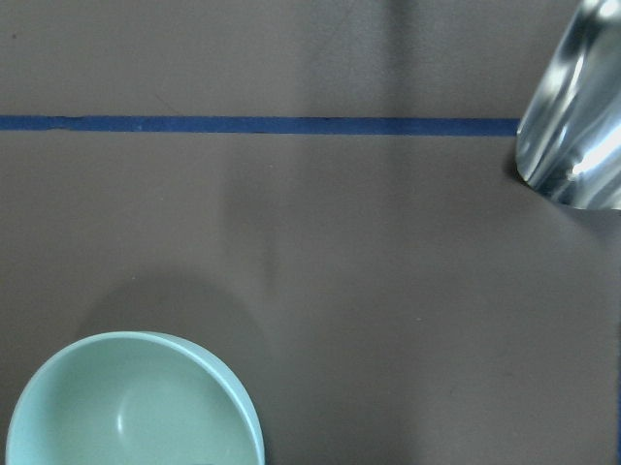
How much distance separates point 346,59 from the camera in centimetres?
26.5

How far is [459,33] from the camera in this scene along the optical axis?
0.256 m

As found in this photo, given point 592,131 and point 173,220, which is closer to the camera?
point 592,131

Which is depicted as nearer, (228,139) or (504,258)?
(504,258)

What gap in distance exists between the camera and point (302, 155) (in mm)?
269

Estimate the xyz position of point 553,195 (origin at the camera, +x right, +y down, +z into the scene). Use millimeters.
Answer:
(133, -20, 246)

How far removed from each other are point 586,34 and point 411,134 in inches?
3.86

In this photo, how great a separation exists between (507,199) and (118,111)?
0.242 metres

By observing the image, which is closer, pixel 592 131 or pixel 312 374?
pixel 592 131

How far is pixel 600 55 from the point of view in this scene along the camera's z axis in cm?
22.6

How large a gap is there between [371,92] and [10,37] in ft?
0.790

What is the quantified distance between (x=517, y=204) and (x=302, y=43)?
157 millimetres

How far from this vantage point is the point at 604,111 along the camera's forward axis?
0.229 meters

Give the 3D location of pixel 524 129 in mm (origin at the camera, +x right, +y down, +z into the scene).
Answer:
(115, -55, 242)

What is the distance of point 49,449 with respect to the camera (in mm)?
254

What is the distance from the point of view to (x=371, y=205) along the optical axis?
26.3 cm

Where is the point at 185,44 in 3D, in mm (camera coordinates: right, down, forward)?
(-78, -116, 278)

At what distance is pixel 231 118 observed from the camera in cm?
27.4

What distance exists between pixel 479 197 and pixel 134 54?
0.750ft

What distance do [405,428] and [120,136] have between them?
24.9 centimetres

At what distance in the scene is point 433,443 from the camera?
0.849 feet
